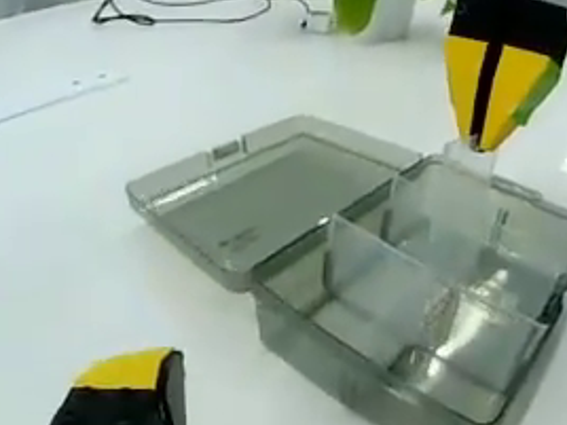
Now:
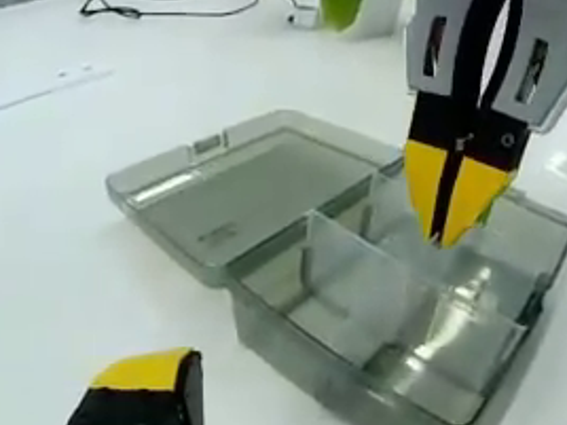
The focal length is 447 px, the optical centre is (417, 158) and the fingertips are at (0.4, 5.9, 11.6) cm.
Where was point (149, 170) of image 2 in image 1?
[168, 176]
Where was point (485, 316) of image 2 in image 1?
[506, 316]
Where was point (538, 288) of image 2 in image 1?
[558, 288]
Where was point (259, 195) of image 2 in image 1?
[279, 200]
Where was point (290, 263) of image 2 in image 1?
[313, 266]
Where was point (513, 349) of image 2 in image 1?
[534, 348]
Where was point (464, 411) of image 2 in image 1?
[487, 410]
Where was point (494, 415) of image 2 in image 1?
[515, 414]
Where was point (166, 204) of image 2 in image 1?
[185, 209]
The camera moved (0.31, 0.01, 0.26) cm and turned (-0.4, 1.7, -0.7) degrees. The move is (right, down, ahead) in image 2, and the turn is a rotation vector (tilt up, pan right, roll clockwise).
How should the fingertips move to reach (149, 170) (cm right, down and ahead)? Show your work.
In image 1: (168, 176)
Lens distortion: too large to triangulate
Estimated depth ≈ 23.6 cm
Right of the camera ≈ -16.3 cm
Down from the camera ≈ 0.7 cm
From the fingertips = (right, down, depth) - fingertips = (-16.3, 0.7, 23.6) - (0.4, 5.9, 11.6) = (-16.7, -5.2, 12.0) cm
Would closing now pinch that exact spot? no
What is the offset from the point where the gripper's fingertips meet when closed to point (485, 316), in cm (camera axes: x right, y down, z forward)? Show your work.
In image 1: (506, 316)
Lens distortion: small
Without the rotation = (506, 316) rotated by (0.4, -1.7, 0.7) degrees = (490, 313)
Shift in x = 490 - 485 = 5 px, too small to triangulate
Estimated depth ≈ 16.8 cm
Right of the camera ≈ 2.7 cm
Down from the camera ≈ 6.3 cm
From the fingertips = (right, down, depth) - fingertips = (2.7, 6.3, 16.8) - (0.4, 5.9, 11.6) = (2.3, 0.4, 5.2) cm
Would closing now pinch that exact spot? no
